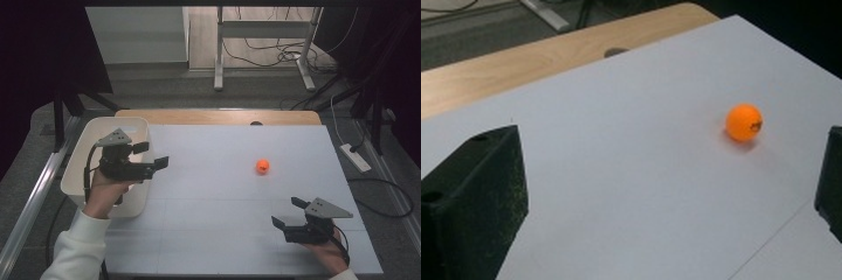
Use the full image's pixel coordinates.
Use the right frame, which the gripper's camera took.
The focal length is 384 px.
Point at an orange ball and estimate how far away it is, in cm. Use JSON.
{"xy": [746, 122], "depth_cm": 40.9}
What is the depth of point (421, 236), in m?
0.069
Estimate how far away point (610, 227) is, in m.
0.325
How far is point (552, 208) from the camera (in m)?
0.326
